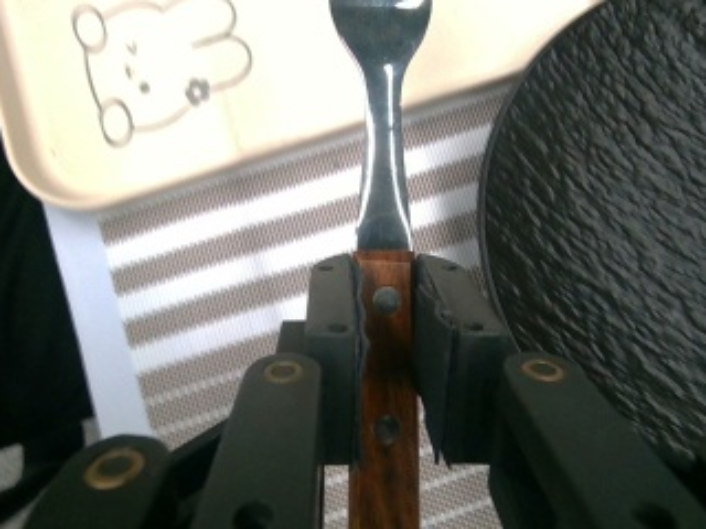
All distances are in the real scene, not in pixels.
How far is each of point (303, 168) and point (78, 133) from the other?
0.328 feet

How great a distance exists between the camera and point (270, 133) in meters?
0.21

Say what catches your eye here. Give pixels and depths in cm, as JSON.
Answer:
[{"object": "wooden-handled fork", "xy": [384, 199], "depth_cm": 9.2}]

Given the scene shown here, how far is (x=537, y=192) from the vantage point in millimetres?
190

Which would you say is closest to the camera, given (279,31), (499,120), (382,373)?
(382,373)

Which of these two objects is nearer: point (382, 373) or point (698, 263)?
point (382, 373)

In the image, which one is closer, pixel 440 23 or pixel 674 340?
pixel 674 340

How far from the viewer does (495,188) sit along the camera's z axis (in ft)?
0.60

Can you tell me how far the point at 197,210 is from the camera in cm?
20.2

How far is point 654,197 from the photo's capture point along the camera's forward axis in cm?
19.7

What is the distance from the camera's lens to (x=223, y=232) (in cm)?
20.1

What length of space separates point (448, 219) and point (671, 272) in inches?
3.56

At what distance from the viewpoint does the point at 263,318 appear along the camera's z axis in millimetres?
196

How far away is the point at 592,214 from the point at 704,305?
5.6cm

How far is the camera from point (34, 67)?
0.686ft

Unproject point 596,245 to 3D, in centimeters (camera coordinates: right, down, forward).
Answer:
(9.7, -0.7, 19.3)

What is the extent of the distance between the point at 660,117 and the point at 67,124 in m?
0.25

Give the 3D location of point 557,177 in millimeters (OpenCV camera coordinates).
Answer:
(81, -35, 192)
